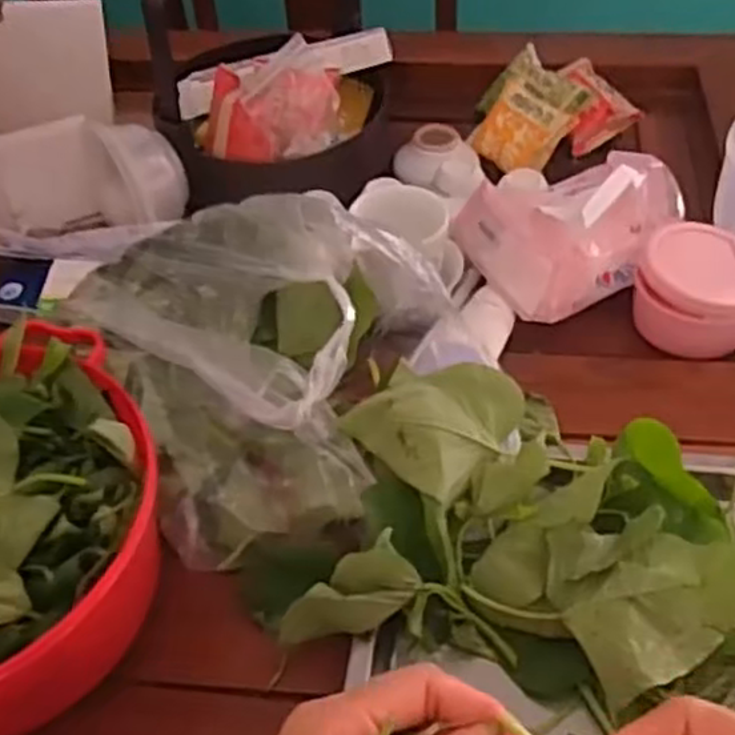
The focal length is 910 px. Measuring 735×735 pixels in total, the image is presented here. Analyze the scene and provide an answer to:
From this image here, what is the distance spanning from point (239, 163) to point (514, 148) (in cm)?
24.2

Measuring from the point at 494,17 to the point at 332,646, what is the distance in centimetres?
136.5

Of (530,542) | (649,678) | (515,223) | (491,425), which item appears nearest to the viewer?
(649,678)

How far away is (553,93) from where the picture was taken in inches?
32.77

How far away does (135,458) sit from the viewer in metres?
0.468

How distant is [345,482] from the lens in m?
0.506

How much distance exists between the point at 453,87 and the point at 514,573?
637 mm

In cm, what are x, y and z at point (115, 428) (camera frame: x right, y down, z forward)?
(-12.7, 3.0, 46.1)

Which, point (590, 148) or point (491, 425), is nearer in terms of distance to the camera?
point (491, 425)

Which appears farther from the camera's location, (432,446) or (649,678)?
(432,446)

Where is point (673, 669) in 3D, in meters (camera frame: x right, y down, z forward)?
(0.147, 0.145, 0.436)

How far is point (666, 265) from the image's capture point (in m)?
0.641

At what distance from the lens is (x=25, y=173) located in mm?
783

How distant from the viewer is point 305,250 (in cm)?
49.9

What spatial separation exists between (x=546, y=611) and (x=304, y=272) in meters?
0.222

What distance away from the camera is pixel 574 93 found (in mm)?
827

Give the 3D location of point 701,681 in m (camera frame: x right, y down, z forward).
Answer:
(0.169, 0.159, 0.460)

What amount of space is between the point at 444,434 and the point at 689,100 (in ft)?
1.778

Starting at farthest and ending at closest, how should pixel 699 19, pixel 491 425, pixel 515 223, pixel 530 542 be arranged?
1. pixel 699 19
2. pixel 515 223
3. pixel 491 425
4. pixel 530 542

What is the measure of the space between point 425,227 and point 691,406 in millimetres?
220

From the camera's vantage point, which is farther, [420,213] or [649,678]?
[420,213]

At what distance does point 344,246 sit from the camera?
0.642 meters

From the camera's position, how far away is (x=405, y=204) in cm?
65.5
